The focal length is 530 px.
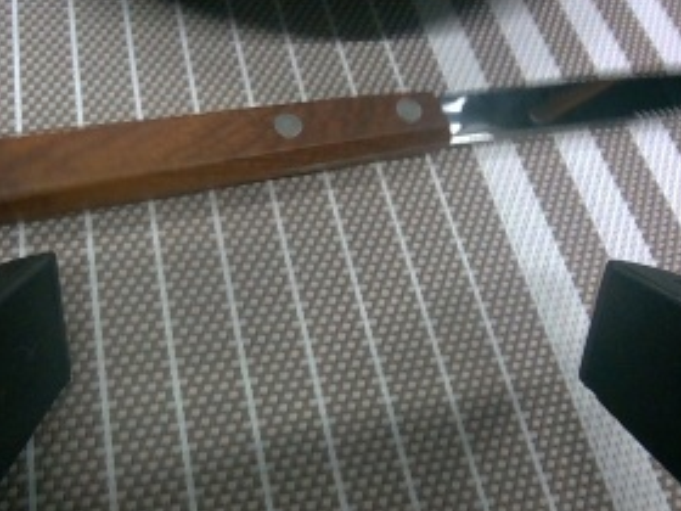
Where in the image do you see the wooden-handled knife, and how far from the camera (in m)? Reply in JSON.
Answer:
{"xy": [210, 149], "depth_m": 0.103}

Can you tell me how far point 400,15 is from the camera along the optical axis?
14.4cm

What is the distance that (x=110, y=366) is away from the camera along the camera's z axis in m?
0.09

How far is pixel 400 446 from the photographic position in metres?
0.10

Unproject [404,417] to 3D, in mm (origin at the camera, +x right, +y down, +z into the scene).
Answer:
(12, 31, 102)

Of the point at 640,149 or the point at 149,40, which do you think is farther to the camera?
the point at 640,149

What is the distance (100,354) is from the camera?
9.3cm

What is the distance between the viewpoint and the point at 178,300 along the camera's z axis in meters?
0.10

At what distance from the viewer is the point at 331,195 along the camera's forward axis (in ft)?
0.39

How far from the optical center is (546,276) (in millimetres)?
122

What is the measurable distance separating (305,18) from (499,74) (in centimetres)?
5.3

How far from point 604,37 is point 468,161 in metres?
0.07

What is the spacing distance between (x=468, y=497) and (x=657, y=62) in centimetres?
13.3

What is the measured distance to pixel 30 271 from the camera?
0.07m

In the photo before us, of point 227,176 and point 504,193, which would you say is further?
point 504,193

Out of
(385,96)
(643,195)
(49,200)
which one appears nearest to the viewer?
(49,200)

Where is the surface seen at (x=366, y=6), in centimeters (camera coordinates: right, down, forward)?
(0.6, -6.7, 14.3)
